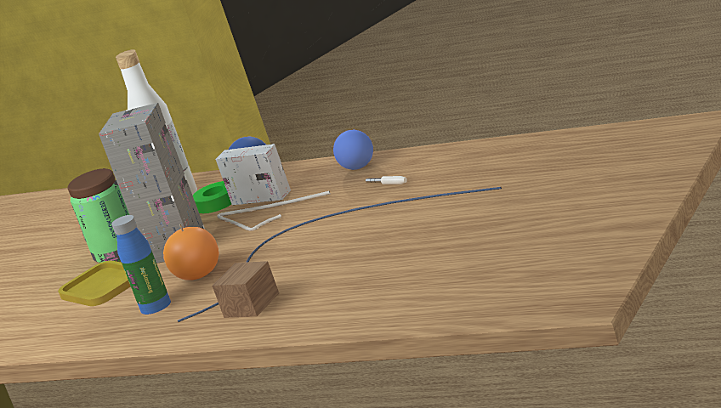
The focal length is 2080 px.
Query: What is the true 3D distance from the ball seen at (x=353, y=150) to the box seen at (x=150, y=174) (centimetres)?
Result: 30 centimetres
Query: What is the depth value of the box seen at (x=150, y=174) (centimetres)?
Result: 281 centimetres
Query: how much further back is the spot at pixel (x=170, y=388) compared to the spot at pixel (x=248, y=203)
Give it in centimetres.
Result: 157 centimetres
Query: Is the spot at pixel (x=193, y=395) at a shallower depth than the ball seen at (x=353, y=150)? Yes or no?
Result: No
